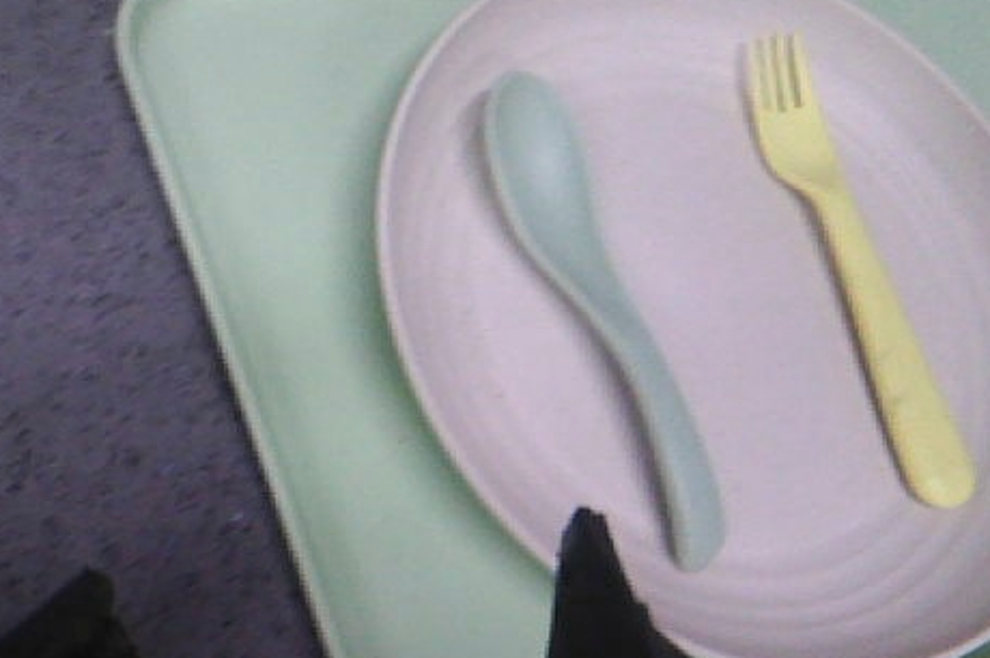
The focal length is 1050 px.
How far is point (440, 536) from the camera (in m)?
0.28
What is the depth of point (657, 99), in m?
0.35
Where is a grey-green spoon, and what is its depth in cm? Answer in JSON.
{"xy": [532, 149], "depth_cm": 30.9}
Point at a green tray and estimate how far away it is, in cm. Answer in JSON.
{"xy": [265, 59], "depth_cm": 31.0}
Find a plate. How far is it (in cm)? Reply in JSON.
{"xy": [840, 579], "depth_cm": 30.6}
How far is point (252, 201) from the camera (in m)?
0.29
